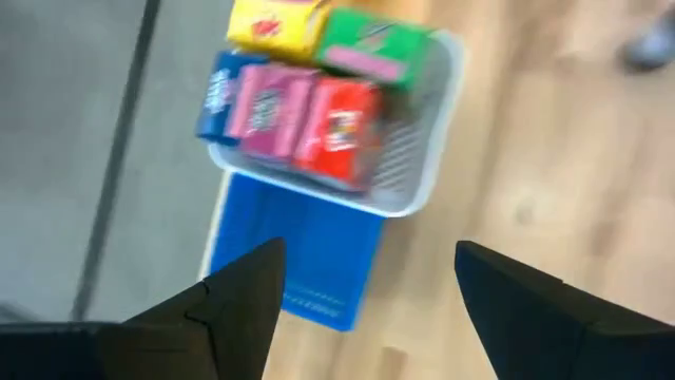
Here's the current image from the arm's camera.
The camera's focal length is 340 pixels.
Looking at this shot, is the blue bin near (295, 248) on the left side of the fingertips? Write 1 for yes and 0 for no.
=> 1
Looking at this image, if the gripper moves 50 centimeters forward, will the fingertips travel beyond the blue bin near (295, 248)? Write 1 for yes and 0 for no.
=> 1
Right or left — which way should the gripper go to back away from the white bin near (428, 181)?
=> Left.
Does a 9 centimeters forward stroke of the gripper leave the fingertips short of the white bin near (428, 181)? Write 1 for yes and 0 for no.
=> 1
Considering only the image's vertical axis, to reach the blue bin near (295, 248), which way does the white bin near (428, 181) need to move?
=> Down.
